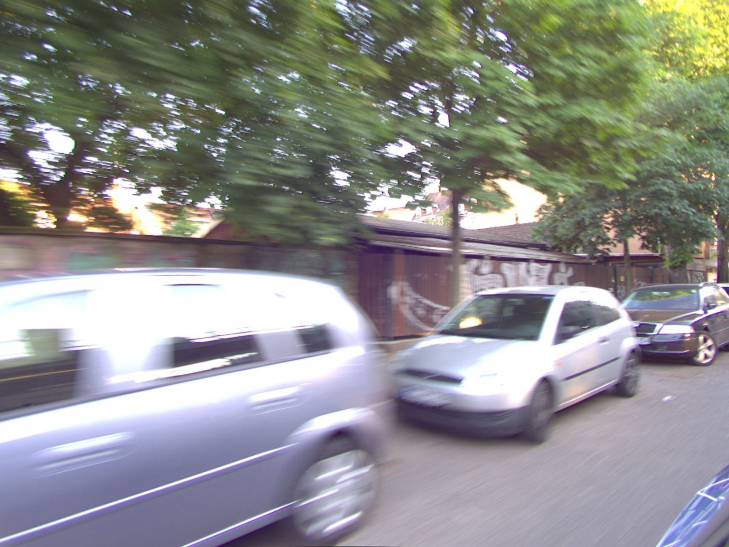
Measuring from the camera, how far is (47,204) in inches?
276

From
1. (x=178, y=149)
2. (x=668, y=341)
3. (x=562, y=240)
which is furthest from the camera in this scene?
(x=562, y=240)

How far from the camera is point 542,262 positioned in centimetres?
1343

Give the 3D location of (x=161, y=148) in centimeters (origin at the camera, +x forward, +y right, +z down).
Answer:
(523, -239, -142)

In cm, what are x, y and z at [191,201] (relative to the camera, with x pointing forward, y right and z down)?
(548, -214, -85)

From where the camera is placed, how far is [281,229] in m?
5.77

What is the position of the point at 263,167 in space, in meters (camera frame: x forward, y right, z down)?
(4.91, -1.12, -1.11)

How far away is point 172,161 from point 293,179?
1444 mm

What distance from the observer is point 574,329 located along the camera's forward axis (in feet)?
15.9

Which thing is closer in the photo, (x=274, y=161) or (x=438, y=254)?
(x=274, y=161)

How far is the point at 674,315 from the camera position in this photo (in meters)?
8.20

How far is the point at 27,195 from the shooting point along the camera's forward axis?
7.56m

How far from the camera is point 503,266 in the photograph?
11955 mm

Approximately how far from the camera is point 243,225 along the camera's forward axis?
5.61 m

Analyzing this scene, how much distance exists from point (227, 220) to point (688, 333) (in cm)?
778

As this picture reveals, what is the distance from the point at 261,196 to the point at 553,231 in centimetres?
1420

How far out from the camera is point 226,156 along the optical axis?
5.15 metres

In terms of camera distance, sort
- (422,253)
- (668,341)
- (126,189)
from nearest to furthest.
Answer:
1. (668,341)
2. (422,253)
3. (126,189)

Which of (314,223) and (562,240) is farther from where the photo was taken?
(562,240)

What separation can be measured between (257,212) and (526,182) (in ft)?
13.3

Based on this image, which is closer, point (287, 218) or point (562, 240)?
point (287, 218)

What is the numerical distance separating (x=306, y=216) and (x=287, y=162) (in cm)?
105

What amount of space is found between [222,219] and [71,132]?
179 cm
